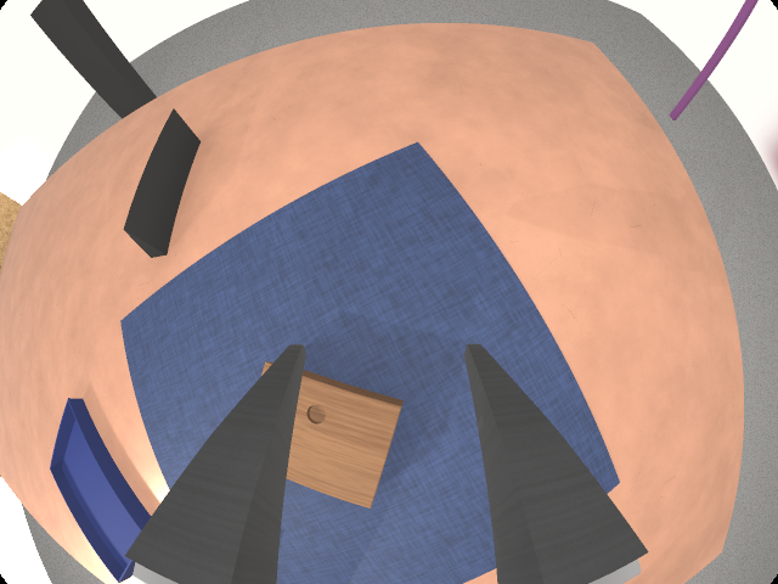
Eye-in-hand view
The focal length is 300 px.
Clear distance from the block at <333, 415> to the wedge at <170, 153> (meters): 0.164
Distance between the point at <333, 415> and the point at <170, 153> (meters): 0.278
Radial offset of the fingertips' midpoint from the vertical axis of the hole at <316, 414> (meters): 0.052
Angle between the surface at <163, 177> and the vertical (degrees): 0
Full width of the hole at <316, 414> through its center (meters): 0.011
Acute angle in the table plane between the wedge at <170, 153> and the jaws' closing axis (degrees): 88
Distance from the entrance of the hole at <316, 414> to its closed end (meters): 0.004
